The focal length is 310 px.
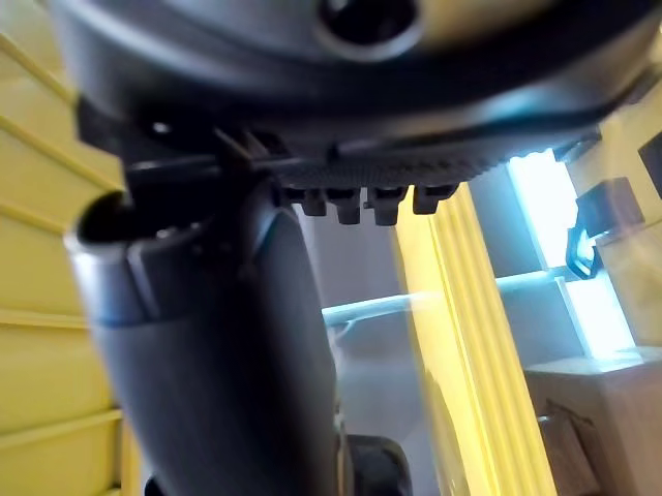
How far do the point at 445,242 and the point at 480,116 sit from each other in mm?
238

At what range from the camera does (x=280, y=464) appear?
62 mm

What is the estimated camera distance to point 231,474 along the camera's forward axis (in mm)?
57

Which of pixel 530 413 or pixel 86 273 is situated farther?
pixel 530 413

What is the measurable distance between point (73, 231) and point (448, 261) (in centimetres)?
26.7

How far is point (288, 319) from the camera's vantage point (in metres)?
0.062

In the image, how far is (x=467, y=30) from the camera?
4.5 cm

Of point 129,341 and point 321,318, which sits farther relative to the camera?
point 321,318

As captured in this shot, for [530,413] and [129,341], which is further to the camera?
[530,413]

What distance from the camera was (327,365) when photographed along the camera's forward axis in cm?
8.0

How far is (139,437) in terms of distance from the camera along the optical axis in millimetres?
55

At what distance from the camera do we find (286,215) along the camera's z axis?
6.9 cm

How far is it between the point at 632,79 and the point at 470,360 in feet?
0.800

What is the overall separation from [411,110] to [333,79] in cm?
1.4

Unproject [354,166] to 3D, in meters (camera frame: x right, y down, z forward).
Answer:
(0.004, -0.020, 0.071)

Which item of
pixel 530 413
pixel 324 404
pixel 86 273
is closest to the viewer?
pixel 86 273

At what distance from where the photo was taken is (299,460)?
65mm

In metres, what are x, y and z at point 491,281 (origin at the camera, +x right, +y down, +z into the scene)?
(0.132, 0.025, 0.270)

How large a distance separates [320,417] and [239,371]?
0.028 m

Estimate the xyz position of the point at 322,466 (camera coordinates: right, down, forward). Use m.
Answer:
(-0.004, 0.049, 0.071)

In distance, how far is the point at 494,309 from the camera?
265 mm

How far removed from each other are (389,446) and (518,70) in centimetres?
17.3

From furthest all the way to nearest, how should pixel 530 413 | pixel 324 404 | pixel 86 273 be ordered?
1. pixel 530 413
2. pixel 324 404
3. pixel 86 273
